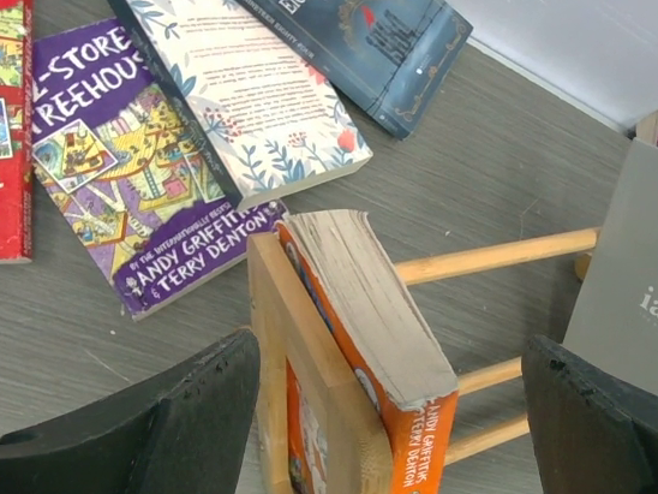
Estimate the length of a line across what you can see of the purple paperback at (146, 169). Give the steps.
True span ≈ 19.8 cm
Edge pixels: (55, 35), (216, 273)
Apparent span = √((216 − 55)² + (273 − 35)²) = 287 px
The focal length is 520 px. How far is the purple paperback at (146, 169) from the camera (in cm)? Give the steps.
Depth = focal length × true span / apparent span = 520 × 19.8 / 287 = 35.9 cm
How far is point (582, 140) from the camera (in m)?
0.575
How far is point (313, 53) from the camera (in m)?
0.417
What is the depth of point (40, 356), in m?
0.333
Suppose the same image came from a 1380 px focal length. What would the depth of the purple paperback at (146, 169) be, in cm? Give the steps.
Depth = focal length × true span / apparent span = 1380 × 19.8 / 287 = 95.2 cm
